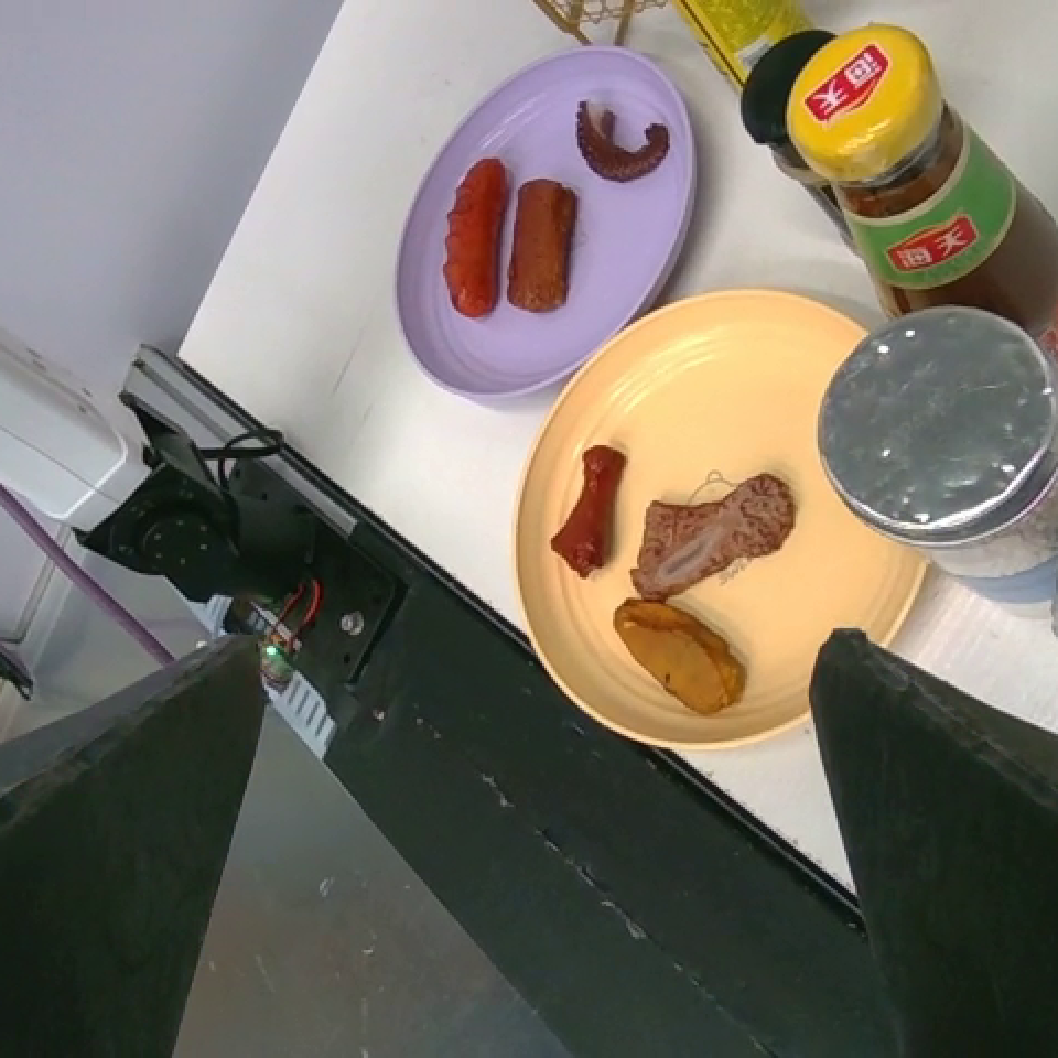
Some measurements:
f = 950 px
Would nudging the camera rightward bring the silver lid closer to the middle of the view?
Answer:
yes
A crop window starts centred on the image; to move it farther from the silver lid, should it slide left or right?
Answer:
left
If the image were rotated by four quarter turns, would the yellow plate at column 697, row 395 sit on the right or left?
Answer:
right
